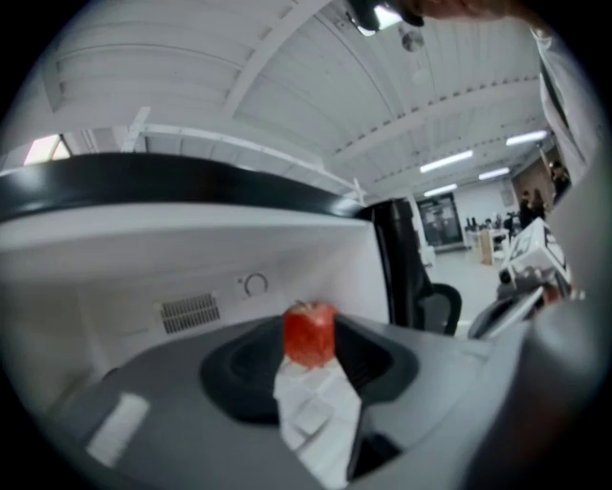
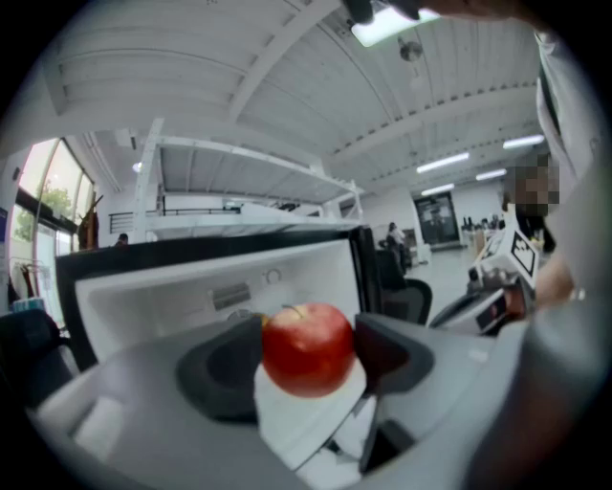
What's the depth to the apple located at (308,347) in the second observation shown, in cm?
The distance between the lens and the apple located at (308,347) in the second observation shown is 7.2 centimetres.
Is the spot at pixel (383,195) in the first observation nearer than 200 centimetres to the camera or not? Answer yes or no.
no
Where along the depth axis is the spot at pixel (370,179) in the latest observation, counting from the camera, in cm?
The estimated depth of the spot at pixel (370,179) in the latest observation from the camera is 364.6 centimetres.
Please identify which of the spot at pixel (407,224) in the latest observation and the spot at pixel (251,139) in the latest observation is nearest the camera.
In the comparison between the spot at pixel (407,224) in the latest observation and the spot at pixel (251,139) in the latest observation, the closer to the camera is the spot at pixel (251,139) in the latest observation.
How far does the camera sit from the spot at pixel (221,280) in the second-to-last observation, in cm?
Relative to the camera, the spot at pixel (221,280) in the second-to-last observation sits at a depth of 21.4 centimetres.
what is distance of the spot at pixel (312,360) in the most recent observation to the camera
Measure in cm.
The distance between the camera and the spot at pixel (312,360) in the most recent observation comes out to 6.9 centimetres.
